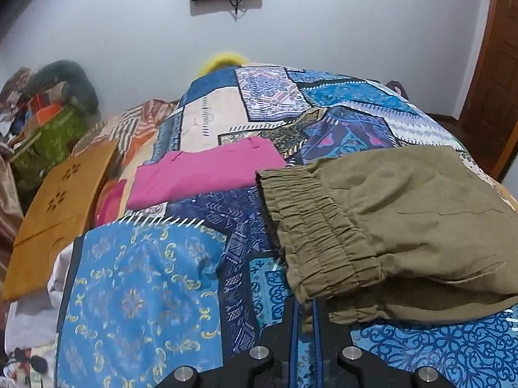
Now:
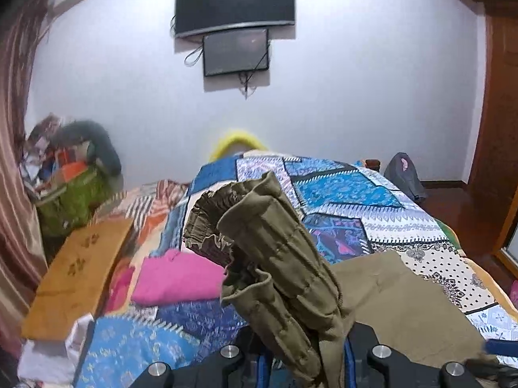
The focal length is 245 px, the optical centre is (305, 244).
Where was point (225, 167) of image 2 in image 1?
[221, 77]
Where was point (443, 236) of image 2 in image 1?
[460, 147]
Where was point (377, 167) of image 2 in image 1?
hidden
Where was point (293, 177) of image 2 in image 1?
[299, 84]
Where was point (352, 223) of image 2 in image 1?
[376, 120]
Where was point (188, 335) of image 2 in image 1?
[211, 229]
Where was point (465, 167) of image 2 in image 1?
[457, 104]
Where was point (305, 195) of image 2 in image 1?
[315, 99]
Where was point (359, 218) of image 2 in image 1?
[382, 117]
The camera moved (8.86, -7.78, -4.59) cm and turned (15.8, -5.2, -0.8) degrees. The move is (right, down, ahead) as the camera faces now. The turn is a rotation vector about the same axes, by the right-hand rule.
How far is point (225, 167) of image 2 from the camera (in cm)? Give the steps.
Same point in image 1: (221, 77)
Lens distortion: too large to triangulate
Estimated depth ≈ 79.7 cm
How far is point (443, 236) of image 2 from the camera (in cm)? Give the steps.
Same point in image 1: (460, 147)
Lens distortion: too large to triangulate
Estimated depth ≈ 53.8 cm
